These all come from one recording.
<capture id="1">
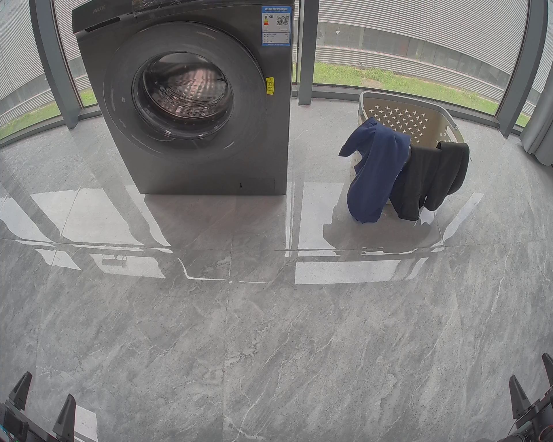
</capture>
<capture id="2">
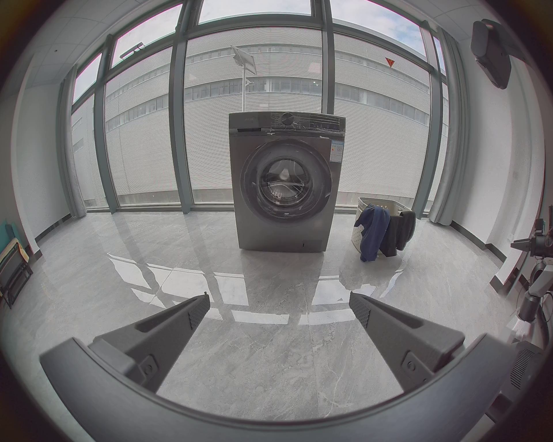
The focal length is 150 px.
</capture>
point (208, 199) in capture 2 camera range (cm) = 164.1
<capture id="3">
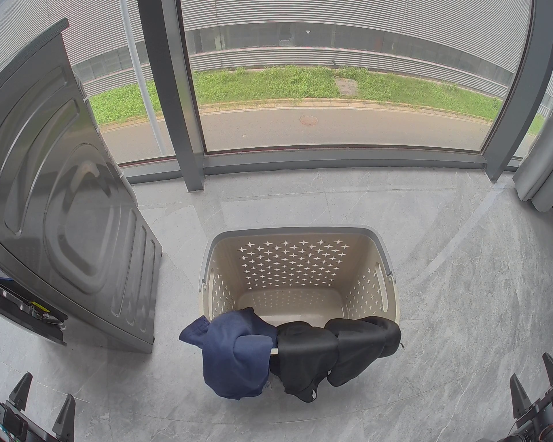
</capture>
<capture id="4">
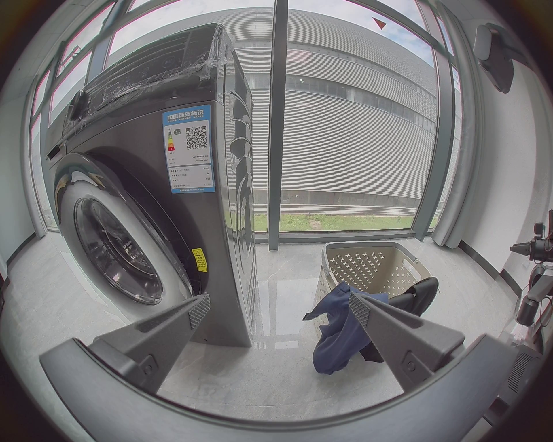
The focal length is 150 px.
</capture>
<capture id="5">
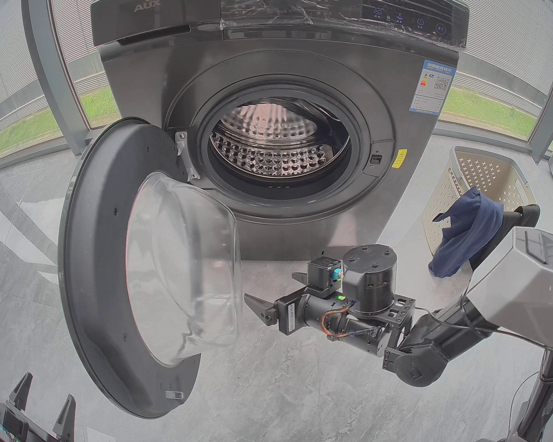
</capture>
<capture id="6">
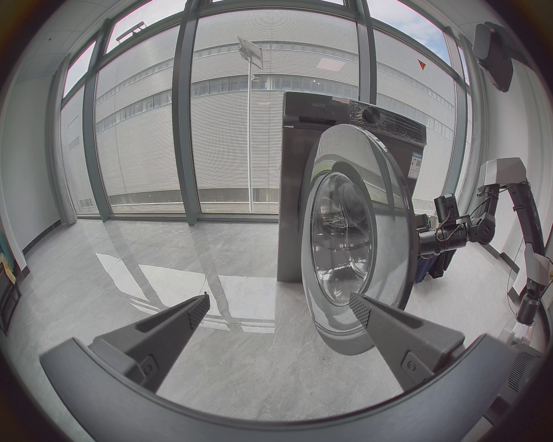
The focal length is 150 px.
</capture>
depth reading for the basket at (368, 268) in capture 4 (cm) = 57.4
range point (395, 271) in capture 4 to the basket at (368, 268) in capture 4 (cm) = 12.2
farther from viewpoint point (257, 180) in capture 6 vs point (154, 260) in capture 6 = point (257, 180) in capture 6
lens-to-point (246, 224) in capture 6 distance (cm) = 133.8
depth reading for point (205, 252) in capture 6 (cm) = 96.0
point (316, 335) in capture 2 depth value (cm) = 51.1
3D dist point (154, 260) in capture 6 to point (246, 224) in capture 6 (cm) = 79.5
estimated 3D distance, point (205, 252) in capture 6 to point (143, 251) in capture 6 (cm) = 53.3
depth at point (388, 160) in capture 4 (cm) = 94.0
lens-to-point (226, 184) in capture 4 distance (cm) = 20.8
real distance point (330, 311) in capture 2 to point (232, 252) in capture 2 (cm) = 69.9
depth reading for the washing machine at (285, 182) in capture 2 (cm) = 78.4
